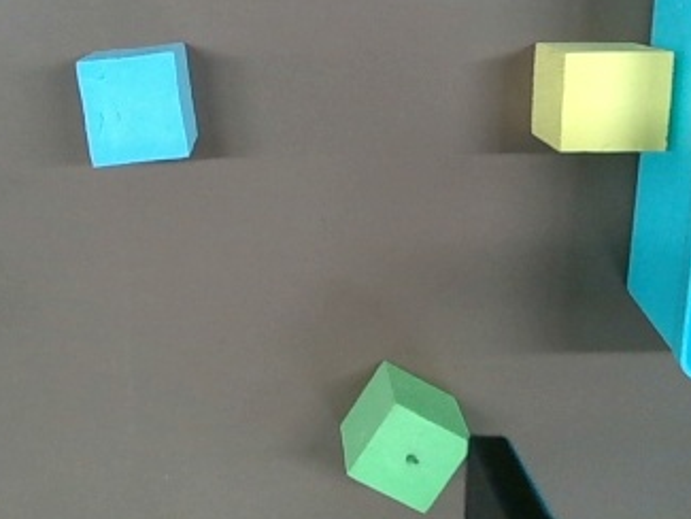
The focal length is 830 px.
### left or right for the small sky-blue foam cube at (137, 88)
left

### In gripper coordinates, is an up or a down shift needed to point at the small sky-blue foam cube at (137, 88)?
up

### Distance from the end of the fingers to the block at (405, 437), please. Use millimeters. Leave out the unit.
389

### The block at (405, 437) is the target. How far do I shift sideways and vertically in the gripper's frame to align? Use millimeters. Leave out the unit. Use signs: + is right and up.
(90, -161)

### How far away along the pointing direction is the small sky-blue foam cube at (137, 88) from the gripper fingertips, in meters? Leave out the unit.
0.321

